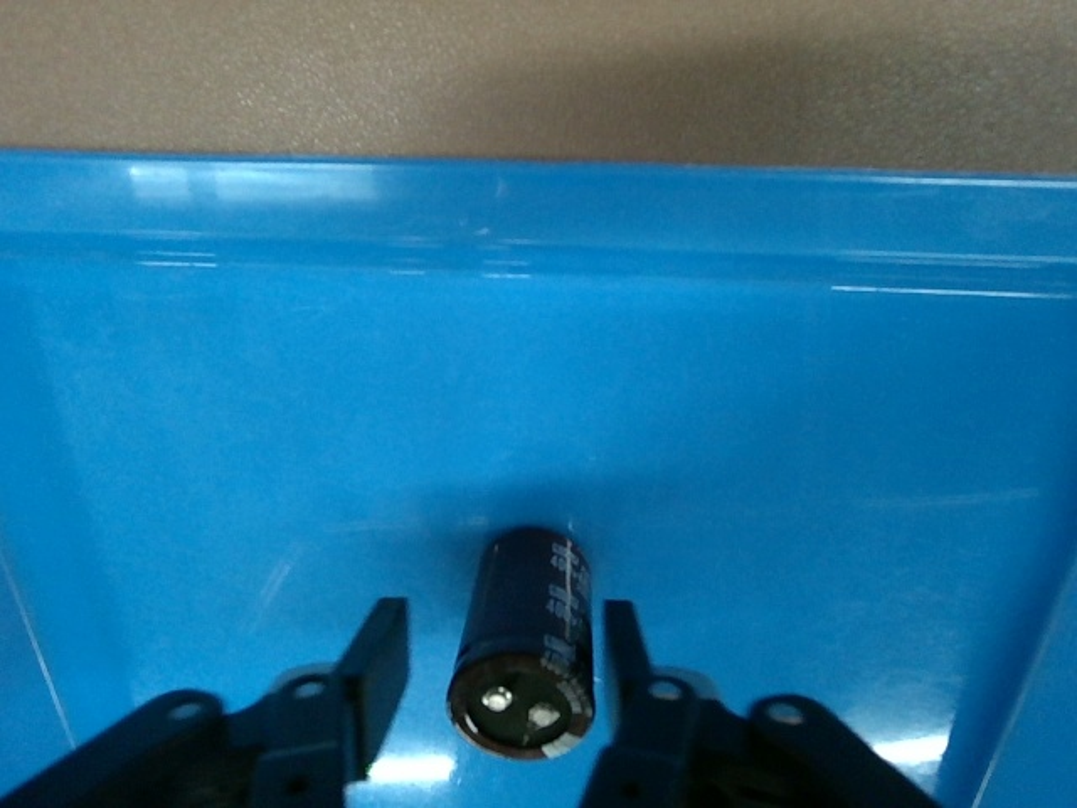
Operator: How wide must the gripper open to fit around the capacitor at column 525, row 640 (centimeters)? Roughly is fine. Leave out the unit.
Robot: 3
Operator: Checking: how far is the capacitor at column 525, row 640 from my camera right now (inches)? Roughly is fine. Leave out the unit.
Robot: 5
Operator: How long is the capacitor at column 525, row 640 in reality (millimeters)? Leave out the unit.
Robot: 53
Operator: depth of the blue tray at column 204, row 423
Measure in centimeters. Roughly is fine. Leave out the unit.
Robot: 16
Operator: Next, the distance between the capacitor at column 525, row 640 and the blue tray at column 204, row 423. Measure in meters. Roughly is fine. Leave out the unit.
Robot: 0.10
